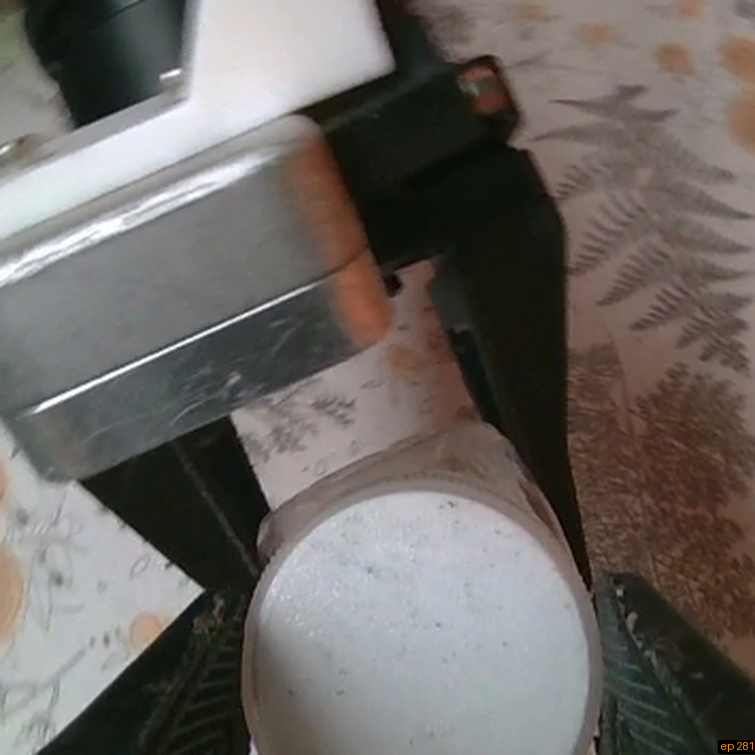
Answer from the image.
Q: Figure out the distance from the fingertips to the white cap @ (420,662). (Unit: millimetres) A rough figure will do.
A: Distance is 7 mm.
